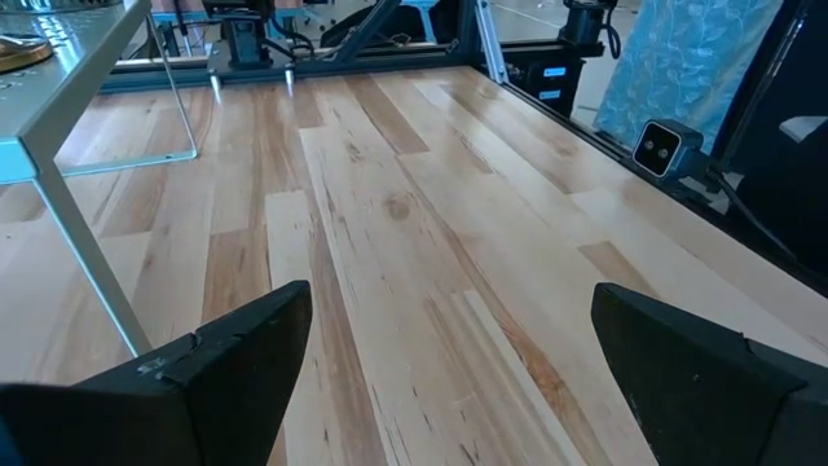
(1) How far do the arm's fingertips sit from the brass holder near column 23, row 47?
A. 0.206 m
B. 0.026 m
C. 0.052 m
D. 0.104 m
Solution: A
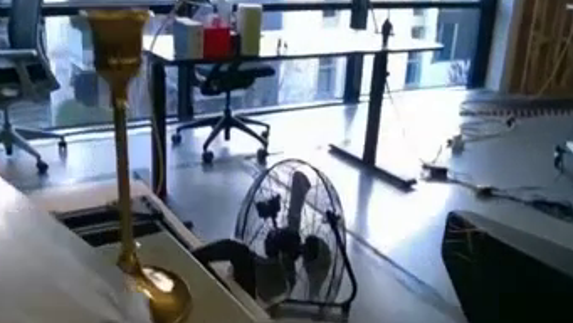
(2) How far do the arm's fingertips sit from the brass holder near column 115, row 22?
A. 0.159 m
B. 0.347 m
C. 0.759 m
Solution: A
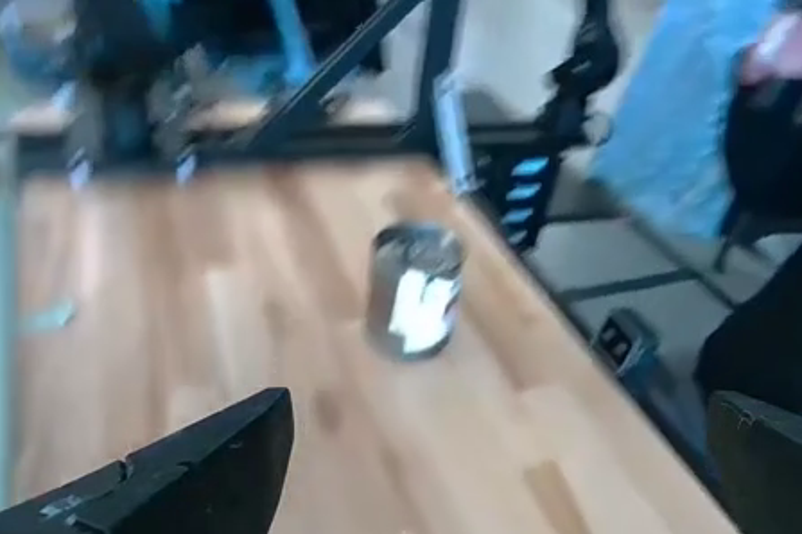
(3) How far do the arm's fingertips sit from the tin near column 418, row 251?
A. 0.375 m
B. 0.758 m
Solution: A
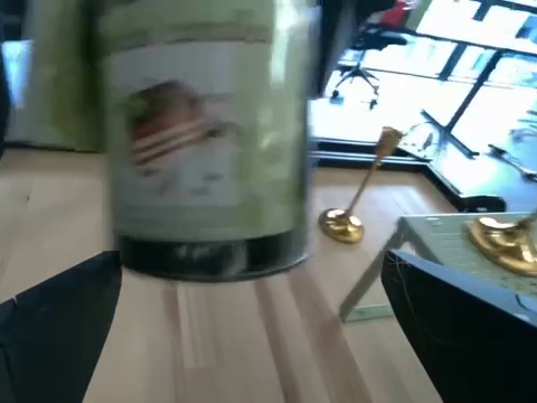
(4) How far do the arm's fingertips sit from the brass holder near column 341, row 225?
A. 1.677 m
B. 0.438 m
C. 0.857 m
Solution: B
